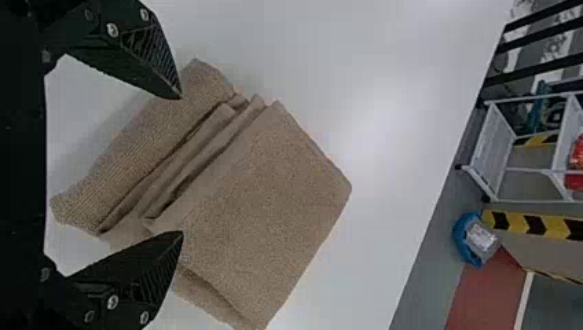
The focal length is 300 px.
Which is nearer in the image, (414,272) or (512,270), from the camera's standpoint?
(414,272)

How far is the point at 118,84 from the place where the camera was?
0.851 feet

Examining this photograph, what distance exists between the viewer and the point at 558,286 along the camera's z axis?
8.789 feet

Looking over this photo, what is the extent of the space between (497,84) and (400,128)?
202.5 centimetres

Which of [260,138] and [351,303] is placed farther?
[351,303]

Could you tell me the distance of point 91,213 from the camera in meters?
0.220

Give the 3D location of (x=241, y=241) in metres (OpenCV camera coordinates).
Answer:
(-0.049, 0.070, 0.269)

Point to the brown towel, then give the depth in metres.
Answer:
(268, 191), 0.286 metres

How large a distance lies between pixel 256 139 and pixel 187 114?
6.3 centimetres

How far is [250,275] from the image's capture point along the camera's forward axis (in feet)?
0.875

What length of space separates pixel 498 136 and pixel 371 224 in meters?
2.079

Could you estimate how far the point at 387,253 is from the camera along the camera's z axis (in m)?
0.423

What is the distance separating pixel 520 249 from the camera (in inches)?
81.06

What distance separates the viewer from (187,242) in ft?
0.801

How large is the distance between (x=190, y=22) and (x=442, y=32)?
42.4cm

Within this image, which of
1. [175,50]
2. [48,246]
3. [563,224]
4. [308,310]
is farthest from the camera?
[563,224]

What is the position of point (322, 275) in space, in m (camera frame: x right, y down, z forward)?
(0.032, 0.137, 0.364)

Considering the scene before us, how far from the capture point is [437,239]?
1.789 meters
